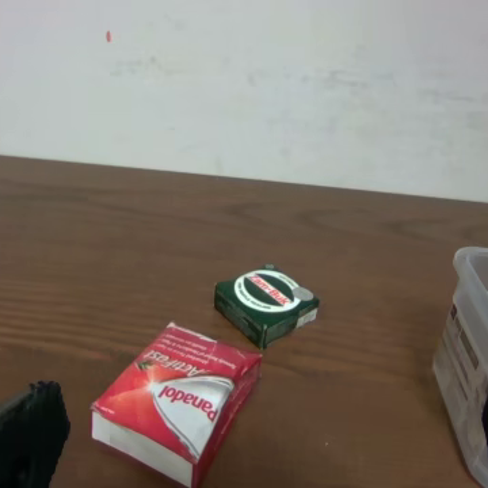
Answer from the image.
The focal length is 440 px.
For the red box at pixel x=167, y=408 to get to the dark green Zam-Buk ointment box at pixel x=266, y=304, it must be dragged across the image to the right.
In this shot, the vertical image direction of the red box at pixel x=167, y=408 with respect to the dark green Zam-Buk ointment box at pixel x=266, y=304 is down.
